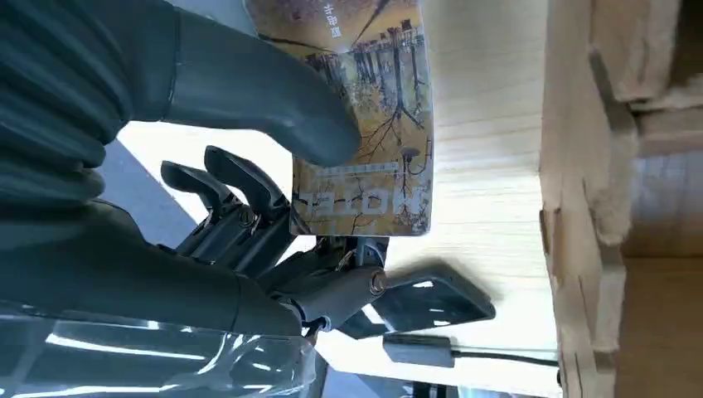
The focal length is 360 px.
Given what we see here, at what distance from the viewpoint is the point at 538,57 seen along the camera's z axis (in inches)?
5.04

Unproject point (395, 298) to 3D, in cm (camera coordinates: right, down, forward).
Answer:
(3.4, 7.6, 28.2)

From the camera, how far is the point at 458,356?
34.7 centimetres

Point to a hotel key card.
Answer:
(366, 124)

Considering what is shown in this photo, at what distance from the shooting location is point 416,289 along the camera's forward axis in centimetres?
26.2

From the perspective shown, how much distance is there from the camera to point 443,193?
7.53 inches

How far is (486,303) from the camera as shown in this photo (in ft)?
0.843

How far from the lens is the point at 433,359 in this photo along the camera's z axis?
34.7 cm

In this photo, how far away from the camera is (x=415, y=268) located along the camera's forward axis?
0.252 meters

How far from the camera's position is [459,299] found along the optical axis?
0.254 meters

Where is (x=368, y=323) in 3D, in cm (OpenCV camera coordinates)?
(1.5, 11.3, 33.1)
